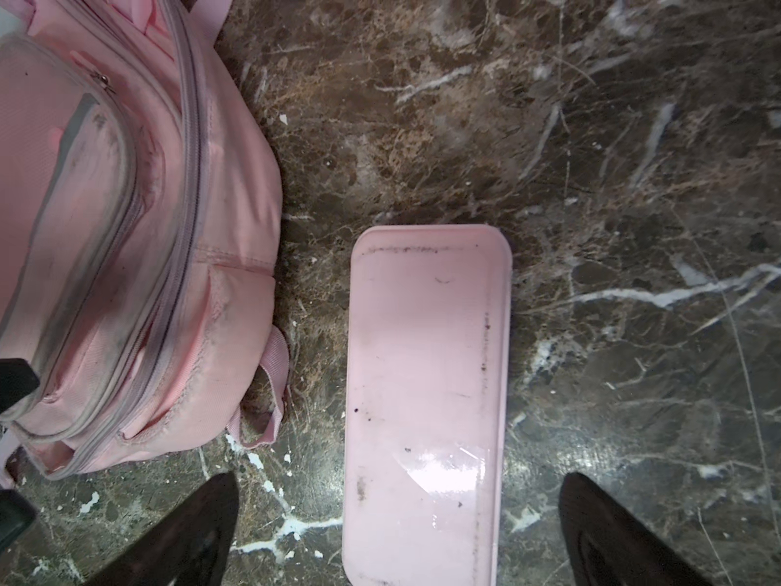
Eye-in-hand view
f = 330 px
Q1. Looking through the wrist camera, on which side of the gripper would you find the strap at pixel (274, 363): right or left?
A1. left

Q2. If x were measured leftward from the right edge, which of the bag at pixel (108, 188) and the image centre would have the higher x, the object or the centre?
A2. the object

Q3. To hold on to the part of the bag at pixel (108, 188) with a single half-width crop, which side should I cut away, right or left?
A3. right

